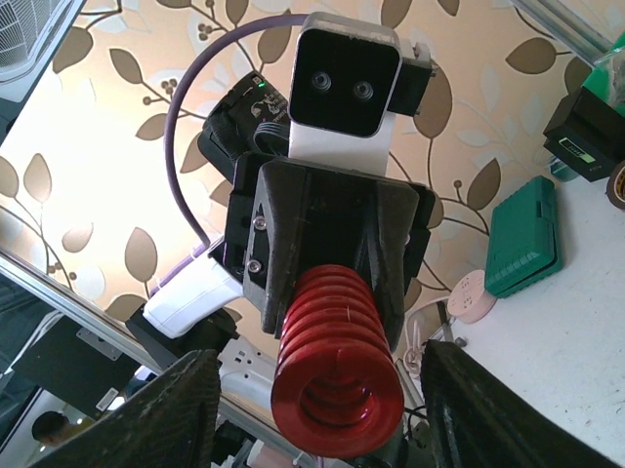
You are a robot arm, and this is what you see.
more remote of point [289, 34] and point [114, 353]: point [114, 353]
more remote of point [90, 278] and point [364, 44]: point [90, 278]
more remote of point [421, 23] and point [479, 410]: point [421, 23]
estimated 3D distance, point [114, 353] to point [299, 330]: 945 millimeters
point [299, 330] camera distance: 96 millimeters
